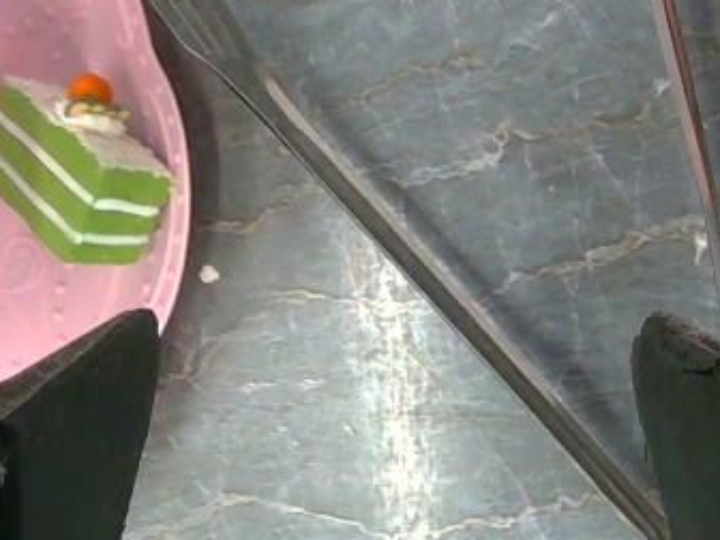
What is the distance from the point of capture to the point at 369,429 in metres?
0.270

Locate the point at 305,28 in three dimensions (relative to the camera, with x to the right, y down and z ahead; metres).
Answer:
(-0.018, -0.078, 0.270)

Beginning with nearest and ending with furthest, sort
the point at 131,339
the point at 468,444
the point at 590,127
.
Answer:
1. the point at 131,339
2. the point at 590,127
3. the point at 468,444

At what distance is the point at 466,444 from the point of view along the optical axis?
258 millimetres

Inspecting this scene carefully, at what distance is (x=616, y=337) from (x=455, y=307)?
0.048m

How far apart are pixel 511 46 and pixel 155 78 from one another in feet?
0.372

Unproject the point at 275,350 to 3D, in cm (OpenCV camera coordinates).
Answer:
(-2.8, 2.6, 28.1)

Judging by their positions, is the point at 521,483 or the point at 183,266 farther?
the point at 183,266

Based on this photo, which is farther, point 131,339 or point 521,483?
point 521,483

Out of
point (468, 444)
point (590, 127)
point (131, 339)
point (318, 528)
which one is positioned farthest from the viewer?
point (318, 528)

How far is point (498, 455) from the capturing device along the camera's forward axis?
10.00 inches

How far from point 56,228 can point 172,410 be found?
77 millimetres

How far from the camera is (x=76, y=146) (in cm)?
25.5

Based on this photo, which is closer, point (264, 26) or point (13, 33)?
point (264, 26)

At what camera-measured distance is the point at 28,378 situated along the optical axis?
114 mm

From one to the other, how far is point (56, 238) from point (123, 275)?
0.039 metres

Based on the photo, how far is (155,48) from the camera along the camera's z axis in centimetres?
29.2

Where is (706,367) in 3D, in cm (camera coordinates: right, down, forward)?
(4.8, 1.4, 11.5)

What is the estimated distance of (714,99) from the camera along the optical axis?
8.82 inches

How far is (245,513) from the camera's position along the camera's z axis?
289 millimetres

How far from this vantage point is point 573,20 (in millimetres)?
237

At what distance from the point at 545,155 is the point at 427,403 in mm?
84

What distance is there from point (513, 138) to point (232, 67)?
0.323 feet
